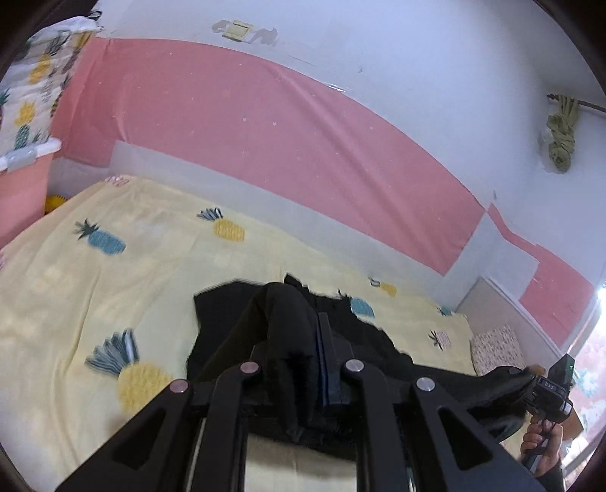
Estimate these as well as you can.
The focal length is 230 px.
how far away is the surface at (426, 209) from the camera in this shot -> 36in
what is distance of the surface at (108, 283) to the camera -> 13in
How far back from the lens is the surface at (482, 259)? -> 43in
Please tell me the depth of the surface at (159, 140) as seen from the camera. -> 26in
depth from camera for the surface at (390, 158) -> 32in
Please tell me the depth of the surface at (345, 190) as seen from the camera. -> 34in
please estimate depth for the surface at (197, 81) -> 23in
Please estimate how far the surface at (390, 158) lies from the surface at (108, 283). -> 38in
